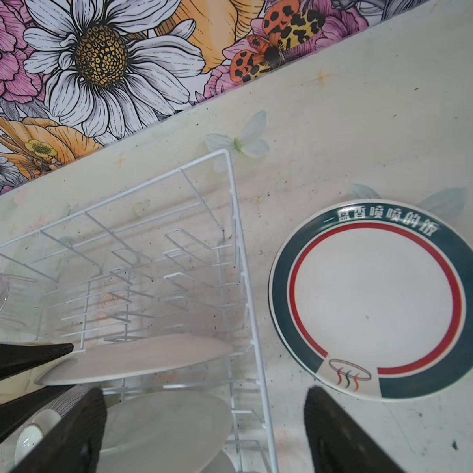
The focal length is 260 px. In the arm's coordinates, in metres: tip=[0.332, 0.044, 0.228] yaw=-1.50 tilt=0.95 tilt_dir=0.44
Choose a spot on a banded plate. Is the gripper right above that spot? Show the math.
Banded plate: at (378, 302)
Going straight down, the gripper lands at: (294, 379)
Error right in the picture ≈ 0.088 m
Error up in the picture ≈ 0.064 m
Picture right, in the arm's axes = (cos(yaw), sin(yaw)) = (cos(-1.50), sin(-1.50)) = (0.071, -0.997)
Picture up, in the arm's axes = (-sin(yaw), cos(yaw)) = (0.997, 0.071)
Move = error right × picture right + error up × picture up = 0.088 × (0.071, -0.997) + 0.064 × (0.997, 0.071) = (0.070, -0.083) m
Target = tip + move = (0.332, 0.044) + (0.070, -0.083) = (0.402, -0.039) m
Distance to move = √(0.070² + (-0.083)²) = 0.109 m
Lined up (within 0.02 m)? 0.109 ≥ 0.02, so no
